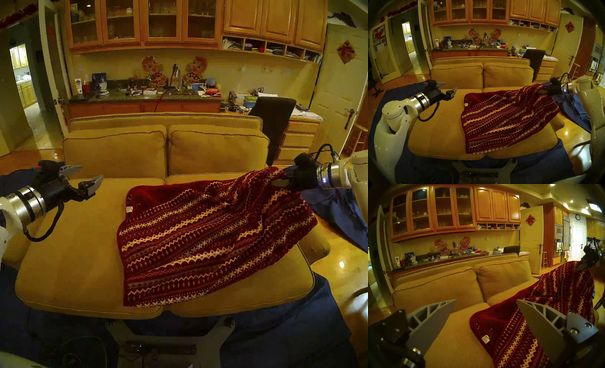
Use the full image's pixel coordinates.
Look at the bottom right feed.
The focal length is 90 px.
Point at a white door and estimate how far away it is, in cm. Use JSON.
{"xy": [533, 237], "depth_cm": 250.6}
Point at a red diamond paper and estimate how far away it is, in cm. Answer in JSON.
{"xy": [530, 220], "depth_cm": 239.4}
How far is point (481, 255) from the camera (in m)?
1.635
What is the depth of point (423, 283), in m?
0.584
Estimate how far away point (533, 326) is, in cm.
7.7
